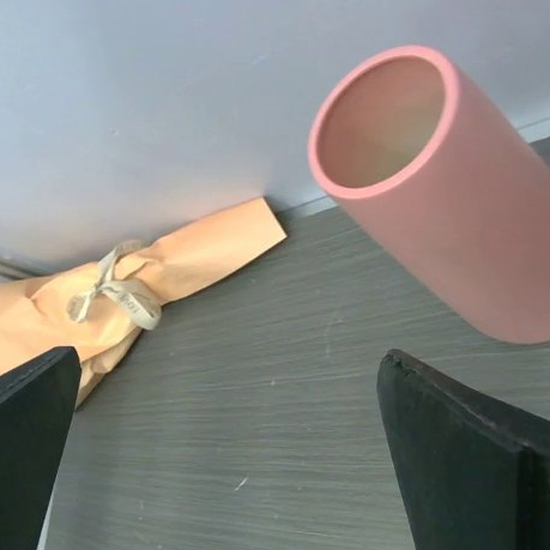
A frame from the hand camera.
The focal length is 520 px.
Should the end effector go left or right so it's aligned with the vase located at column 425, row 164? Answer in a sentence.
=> Relative to the gripper, the vase located at column 425, row 164 is on the right.
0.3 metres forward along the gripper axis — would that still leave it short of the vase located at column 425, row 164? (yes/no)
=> No.
